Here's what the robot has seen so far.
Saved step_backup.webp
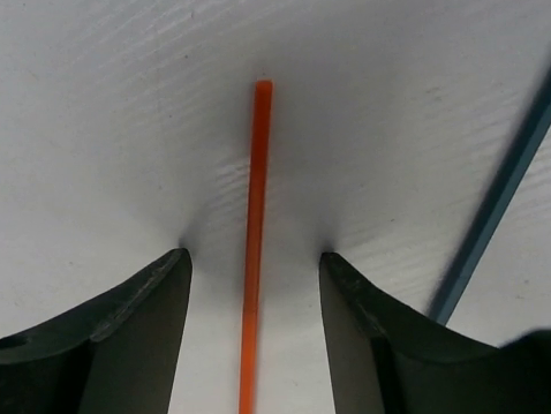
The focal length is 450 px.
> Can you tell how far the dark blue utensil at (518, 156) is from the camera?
121 millimetres.
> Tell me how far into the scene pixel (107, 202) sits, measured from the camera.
137 millimetres.
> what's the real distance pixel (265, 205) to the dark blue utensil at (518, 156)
71 millimetres.
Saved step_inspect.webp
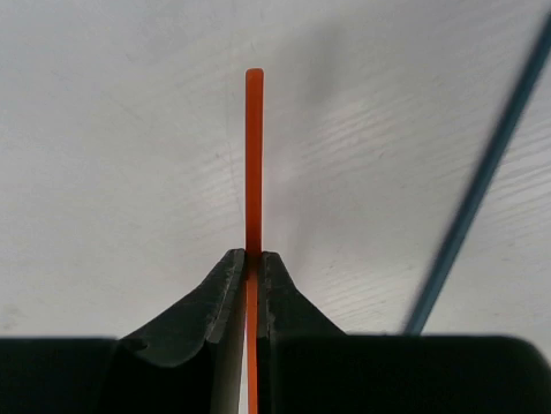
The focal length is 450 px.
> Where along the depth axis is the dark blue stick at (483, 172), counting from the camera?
163 millimetres.
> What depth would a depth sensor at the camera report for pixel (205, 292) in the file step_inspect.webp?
104 millimetres.
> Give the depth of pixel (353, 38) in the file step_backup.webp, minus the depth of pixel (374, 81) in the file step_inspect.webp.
-41 millimetres.
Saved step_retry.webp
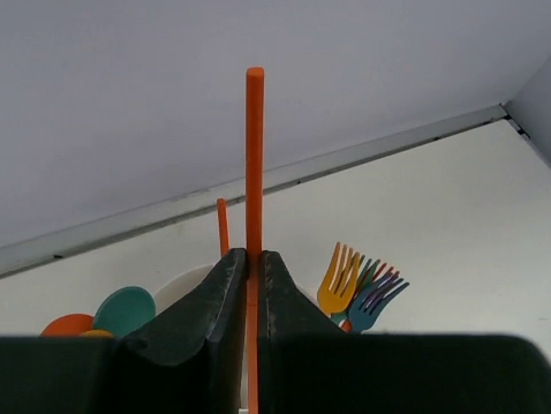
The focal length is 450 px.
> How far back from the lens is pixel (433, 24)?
428 millimetres.
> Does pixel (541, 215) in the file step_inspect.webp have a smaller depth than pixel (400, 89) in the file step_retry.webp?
Yep.
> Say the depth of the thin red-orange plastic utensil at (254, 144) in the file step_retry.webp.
134 millimetres.
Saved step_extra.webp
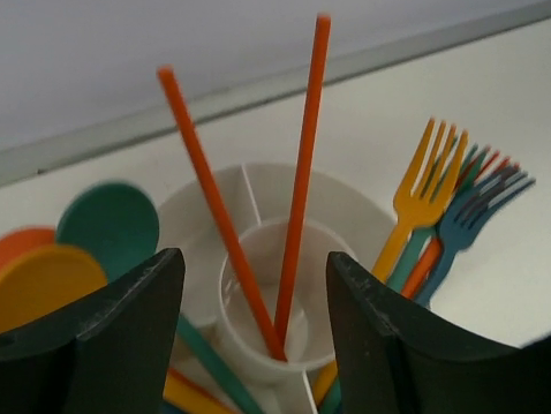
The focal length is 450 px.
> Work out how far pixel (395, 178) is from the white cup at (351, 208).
131 millimetres.
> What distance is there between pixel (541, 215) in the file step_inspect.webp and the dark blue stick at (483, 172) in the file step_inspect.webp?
34 millimetres.
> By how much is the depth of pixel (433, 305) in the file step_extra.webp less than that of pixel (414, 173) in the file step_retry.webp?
229 millimetres.
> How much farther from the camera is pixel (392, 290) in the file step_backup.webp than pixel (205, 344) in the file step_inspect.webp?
87 millimetres.
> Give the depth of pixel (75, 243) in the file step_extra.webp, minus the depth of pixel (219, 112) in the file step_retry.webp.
-240 millimetres.
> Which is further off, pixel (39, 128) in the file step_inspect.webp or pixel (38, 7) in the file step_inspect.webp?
Pixel (39, 128) in the file step_inspect.webp.
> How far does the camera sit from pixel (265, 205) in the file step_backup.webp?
136 millimetres.
